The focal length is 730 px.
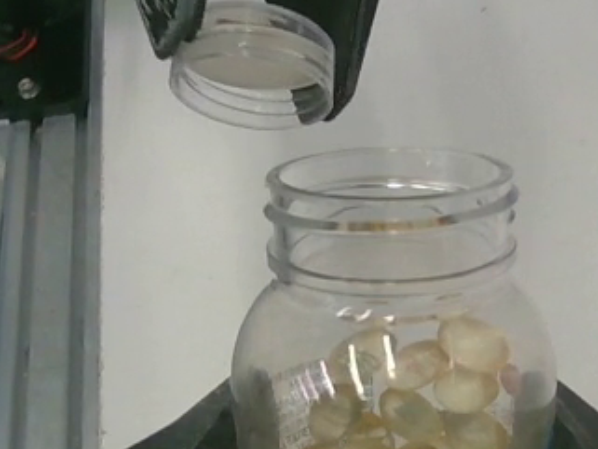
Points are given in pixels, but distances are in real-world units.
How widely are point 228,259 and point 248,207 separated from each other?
0.04 metres

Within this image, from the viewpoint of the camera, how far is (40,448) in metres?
0.39

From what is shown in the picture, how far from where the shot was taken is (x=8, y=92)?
527mm

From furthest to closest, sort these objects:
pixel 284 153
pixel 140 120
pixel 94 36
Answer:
pixel 94 36
pixel 140 120
pixel 284 153

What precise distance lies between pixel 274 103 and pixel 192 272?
26.0 cm

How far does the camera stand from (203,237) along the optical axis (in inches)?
17.59

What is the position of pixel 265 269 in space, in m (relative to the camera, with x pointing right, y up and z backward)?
(-0.019, -0.027, -0.429)

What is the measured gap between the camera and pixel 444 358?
9.3cm

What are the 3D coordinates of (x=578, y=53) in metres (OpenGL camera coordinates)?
(0.194, 0.120, -0.495)

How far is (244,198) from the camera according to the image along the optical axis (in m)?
0.46

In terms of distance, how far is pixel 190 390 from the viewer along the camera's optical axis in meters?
0.39

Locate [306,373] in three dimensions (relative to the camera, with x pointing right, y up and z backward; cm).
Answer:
(0.1, -2.0, -9.9)

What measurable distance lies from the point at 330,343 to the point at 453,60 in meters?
0.44

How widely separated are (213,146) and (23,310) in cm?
15.1

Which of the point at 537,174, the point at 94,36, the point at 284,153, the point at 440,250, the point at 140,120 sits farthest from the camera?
the point at 94,36

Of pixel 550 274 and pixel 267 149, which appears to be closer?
pixel 550 274

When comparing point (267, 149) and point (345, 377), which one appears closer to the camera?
point (345, 377)

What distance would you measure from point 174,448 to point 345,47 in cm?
12.7

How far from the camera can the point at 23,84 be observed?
0.53m

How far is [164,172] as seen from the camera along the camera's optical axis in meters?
0.48

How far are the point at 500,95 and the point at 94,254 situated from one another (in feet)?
0.91

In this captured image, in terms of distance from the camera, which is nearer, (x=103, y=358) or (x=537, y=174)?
(x=103, y=358)

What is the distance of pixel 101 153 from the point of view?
49.6cm
